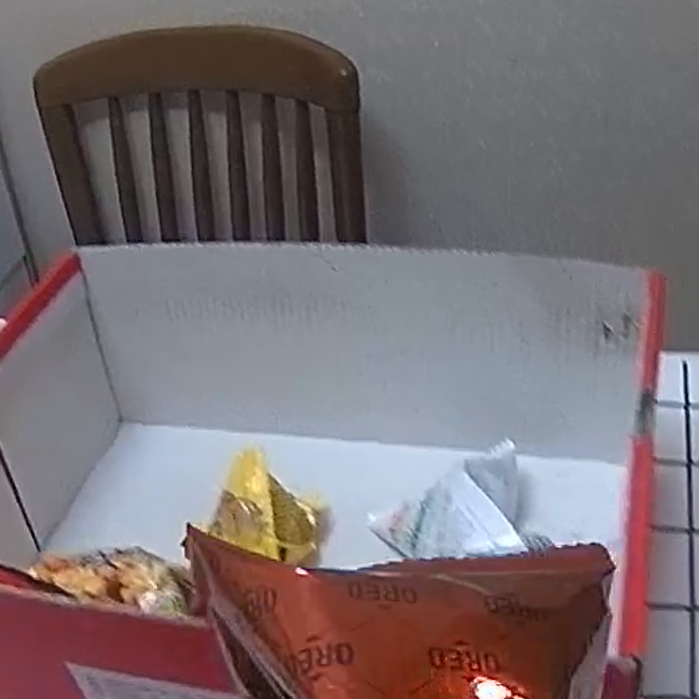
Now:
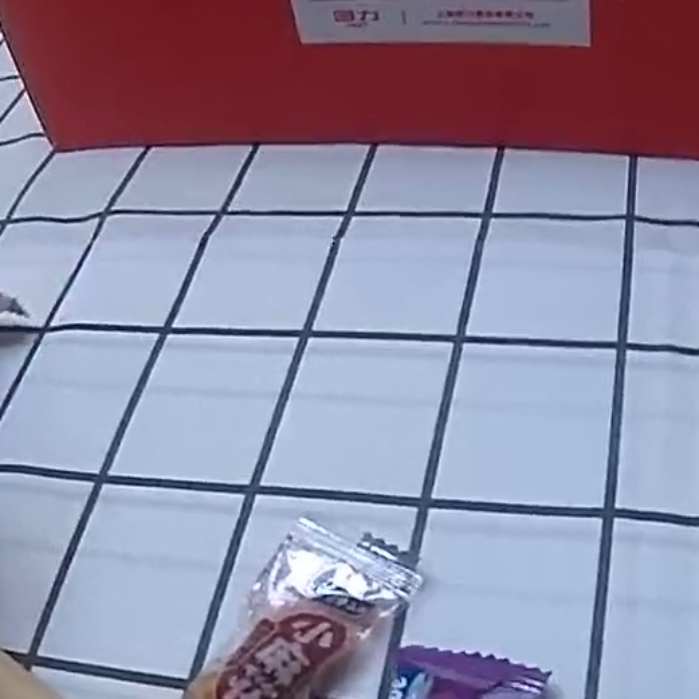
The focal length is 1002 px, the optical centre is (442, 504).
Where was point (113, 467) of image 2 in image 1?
out of view
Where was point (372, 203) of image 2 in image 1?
out of view
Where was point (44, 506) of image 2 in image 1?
out of view
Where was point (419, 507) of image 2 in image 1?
out of view
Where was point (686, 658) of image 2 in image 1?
out of view
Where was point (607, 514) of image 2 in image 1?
out of view
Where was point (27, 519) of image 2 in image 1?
out of view
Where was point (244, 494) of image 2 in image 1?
out of view
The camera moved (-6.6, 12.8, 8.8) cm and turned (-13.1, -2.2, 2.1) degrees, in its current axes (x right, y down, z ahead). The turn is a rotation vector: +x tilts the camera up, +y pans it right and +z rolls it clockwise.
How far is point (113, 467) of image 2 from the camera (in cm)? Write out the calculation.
Match in image 1: out of view, so can't triangulate
Depth by eye ≈ 22.1 cm
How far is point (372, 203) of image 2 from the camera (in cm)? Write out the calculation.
Match in image 1: out of view, so can't triangulate
Depth by eye ≈ 26.5 cm
